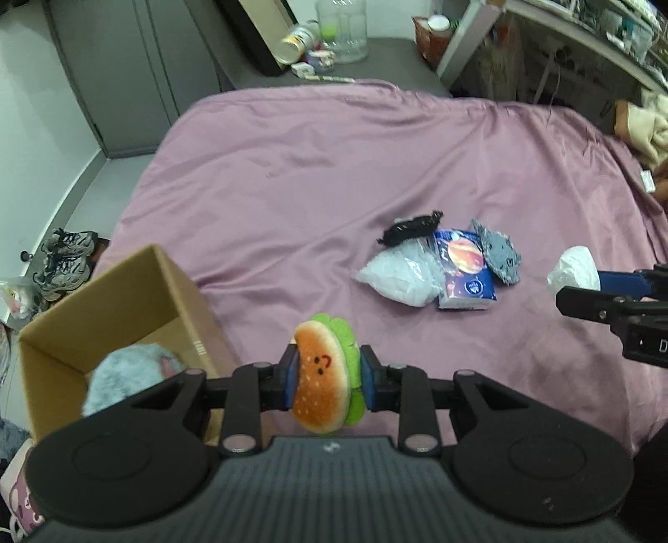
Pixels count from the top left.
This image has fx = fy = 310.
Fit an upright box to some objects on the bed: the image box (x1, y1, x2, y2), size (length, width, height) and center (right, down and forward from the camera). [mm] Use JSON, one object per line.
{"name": "white plastic bag", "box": [354, 239, 445, 307], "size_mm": [62, 55, 35], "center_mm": [58, 9, 261]}

